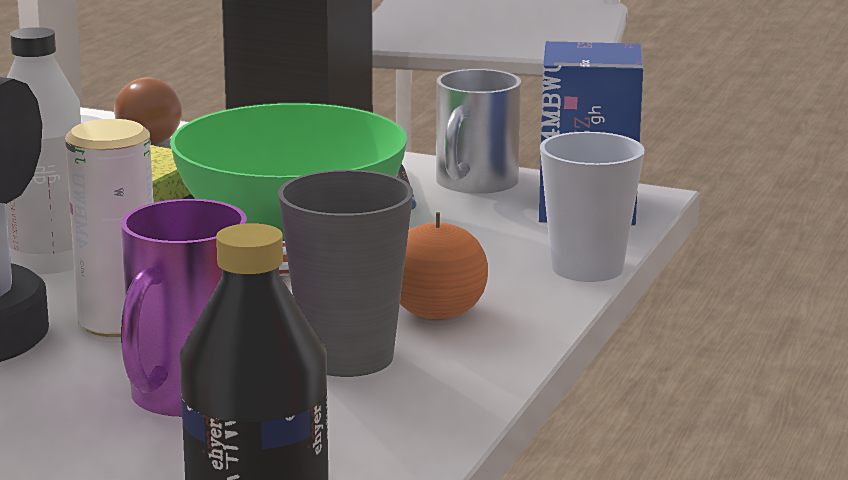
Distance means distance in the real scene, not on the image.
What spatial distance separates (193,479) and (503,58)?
86.20 inches

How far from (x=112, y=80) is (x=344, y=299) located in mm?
3462

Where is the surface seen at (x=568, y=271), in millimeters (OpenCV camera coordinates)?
(101, 22, 1302)

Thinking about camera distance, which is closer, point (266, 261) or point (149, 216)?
point (266, 261)

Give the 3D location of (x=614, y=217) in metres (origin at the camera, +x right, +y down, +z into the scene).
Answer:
(0.131, -0.015, 1.281)

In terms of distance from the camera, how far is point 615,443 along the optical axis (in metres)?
2.753

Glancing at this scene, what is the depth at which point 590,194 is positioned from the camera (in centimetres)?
126.9

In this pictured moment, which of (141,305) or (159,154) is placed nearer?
(141,305)

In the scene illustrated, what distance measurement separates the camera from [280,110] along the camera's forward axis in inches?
57.63

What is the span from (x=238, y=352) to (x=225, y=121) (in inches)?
24.69

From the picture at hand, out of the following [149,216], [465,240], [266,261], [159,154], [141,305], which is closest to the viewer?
[266,261]

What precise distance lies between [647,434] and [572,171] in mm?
1570

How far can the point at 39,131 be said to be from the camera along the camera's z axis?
1.177m

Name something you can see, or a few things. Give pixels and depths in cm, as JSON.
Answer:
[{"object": "bottle", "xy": [253, 372], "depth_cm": 83.9}]

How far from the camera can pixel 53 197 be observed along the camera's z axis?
1291 mm

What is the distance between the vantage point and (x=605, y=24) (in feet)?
10.521

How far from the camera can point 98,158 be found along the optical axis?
3.809 feet

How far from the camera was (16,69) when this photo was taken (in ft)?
4.176
